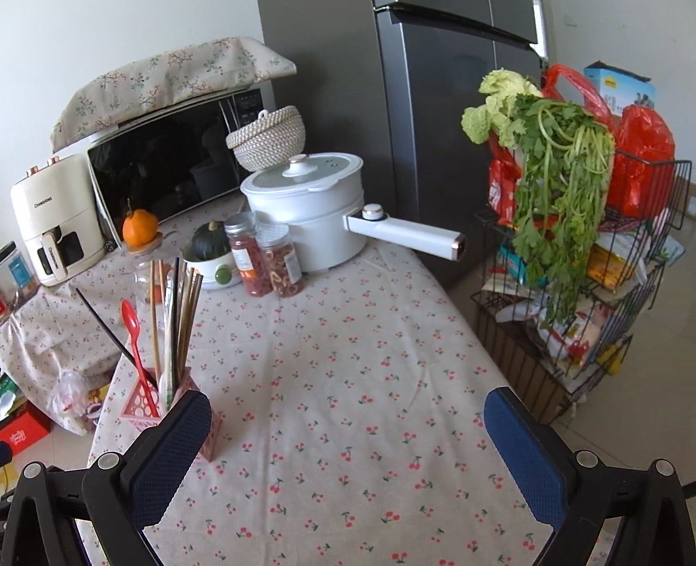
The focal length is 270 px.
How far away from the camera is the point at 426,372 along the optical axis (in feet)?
1.299

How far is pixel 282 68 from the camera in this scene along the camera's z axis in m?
0.621

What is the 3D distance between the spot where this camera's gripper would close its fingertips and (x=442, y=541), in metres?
0.227

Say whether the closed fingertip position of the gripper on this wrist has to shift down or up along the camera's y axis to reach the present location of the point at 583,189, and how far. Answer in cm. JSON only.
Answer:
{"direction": "up", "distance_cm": 14.1}

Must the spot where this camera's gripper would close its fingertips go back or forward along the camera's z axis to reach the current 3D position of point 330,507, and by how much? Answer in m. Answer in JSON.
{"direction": "forward", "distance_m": 0.142}

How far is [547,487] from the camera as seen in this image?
0.060 m

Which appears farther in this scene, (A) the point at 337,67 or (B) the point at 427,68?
(A) the point at 337,67

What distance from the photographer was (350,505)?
27.0 centimetres

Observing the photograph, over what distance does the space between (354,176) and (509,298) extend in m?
0.371

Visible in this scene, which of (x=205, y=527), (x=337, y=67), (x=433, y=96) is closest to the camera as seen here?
(x=205, y=527)

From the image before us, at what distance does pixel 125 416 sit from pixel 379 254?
0.528 metres

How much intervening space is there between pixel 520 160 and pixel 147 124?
0.737 m

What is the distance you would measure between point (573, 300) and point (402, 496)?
1.013ft

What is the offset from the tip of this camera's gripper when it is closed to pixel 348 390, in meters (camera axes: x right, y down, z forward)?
(-0.002, 0.087, 0.266)

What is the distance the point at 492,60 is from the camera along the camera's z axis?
71.5 centimetres

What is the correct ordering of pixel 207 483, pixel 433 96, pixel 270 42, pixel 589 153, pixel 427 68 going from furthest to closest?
pixel 270 42, pixel 433 96, pixel 427 68, pixel 207 483, pixel 589 153

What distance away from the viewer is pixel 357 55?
2.015 feet

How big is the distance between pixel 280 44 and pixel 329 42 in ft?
0.843

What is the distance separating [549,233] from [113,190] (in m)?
0.816

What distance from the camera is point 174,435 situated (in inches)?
3.08

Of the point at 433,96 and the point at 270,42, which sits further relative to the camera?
the point at 270,42

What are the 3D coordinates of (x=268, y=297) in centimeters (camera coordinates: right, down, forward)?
(-14.8, 0.8, 57.8)

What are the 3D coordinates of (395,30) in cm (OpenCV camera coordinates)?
(9.7, -55.1, 50.2)

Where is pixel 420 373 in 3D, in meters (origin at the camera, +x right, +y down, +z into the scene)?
(0.092, 0.104, 0.398)

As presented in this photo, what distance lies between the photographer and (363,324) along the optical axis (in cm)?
49.3

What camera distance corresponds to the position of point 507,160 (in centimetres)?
43.2

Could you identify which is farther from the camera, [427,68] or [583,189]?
[427,68]
